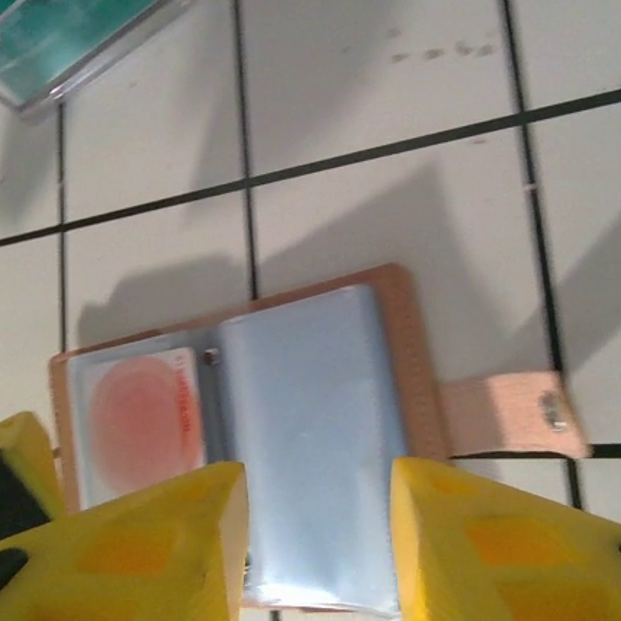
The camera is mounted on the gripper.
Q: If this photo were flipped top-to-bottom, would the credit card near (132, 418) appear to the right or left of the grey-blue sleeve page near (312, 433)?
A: left
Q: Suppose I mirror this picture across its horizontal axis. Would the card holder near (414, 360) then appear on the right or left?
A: right
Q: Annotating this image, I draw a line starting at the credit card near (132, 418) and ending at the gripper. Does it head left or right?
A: right
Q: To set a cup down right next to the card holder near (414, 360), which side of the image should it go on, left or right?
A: right
